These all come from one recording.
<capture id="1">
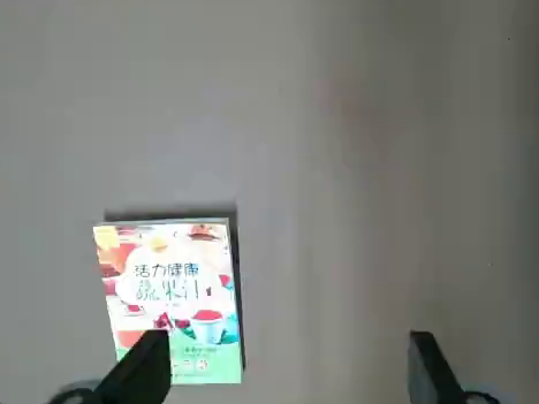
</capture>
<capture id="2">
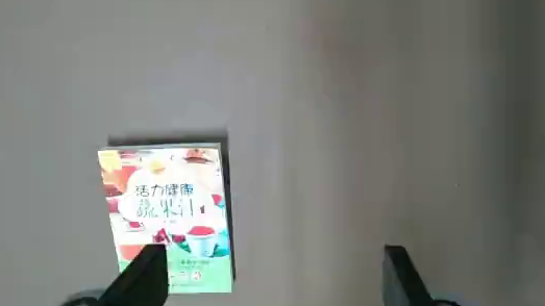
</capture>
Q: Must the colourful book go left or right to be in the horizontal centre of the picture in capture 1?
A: Right.
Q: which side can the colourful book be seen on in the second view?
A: Left.
